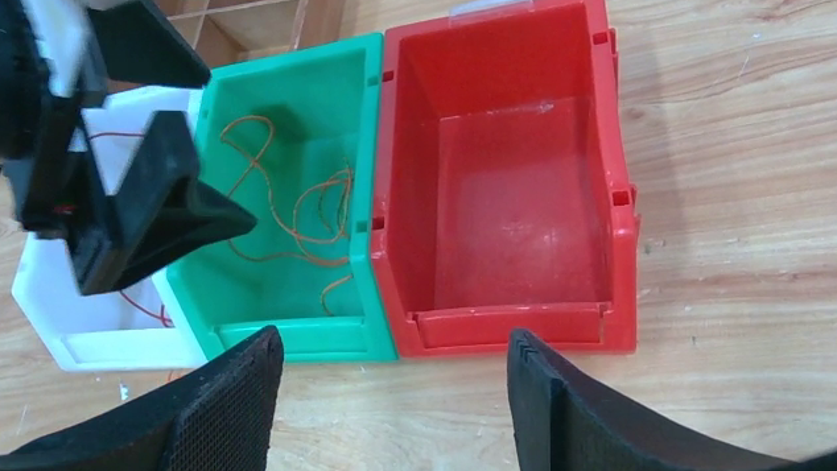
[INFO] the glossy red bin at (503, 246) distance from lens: 33.8 cm.
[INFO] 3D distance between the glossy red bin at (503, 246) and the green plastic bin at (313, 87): 15.6 cm.
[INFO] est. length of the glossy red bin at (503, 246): 17.5 cm.
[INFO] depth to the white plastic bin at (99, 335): 35.8 cm.
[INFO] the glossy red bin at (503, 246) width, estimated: 12.0 cm.
